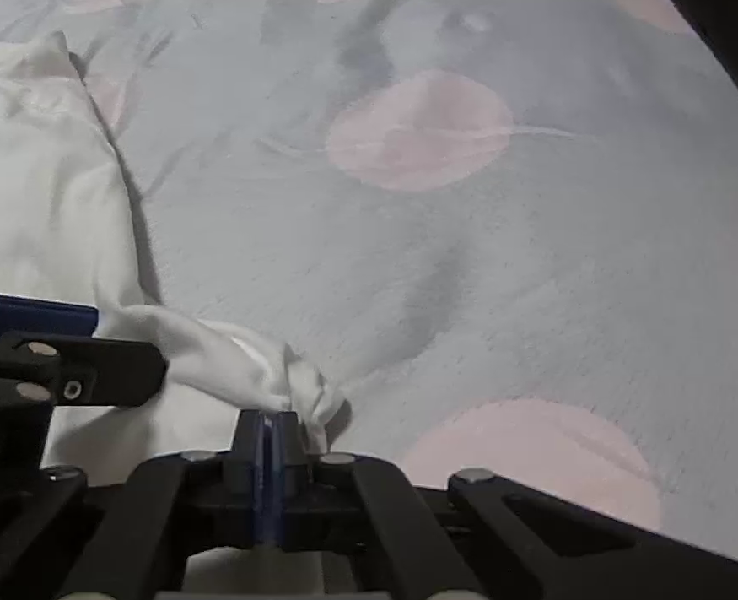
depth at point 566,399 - 155 mm.
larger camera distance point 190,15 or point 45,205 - Point 190,15.
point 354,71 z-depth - 248 mm.
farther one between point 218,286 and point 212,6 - Point 212,6.
